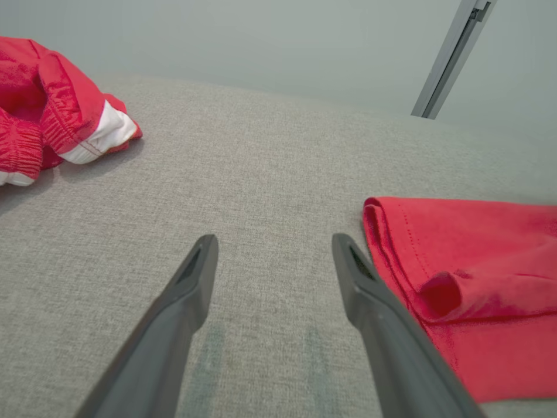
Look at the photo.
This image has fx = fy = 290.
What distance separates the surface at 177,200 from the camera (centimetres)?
roughly 19.2 centimetres

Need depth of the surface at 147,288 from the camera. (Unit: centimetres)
roughly 14.8 centimetres

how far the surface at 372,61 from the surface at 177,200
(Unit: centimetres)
roughly 55.5 centimetres

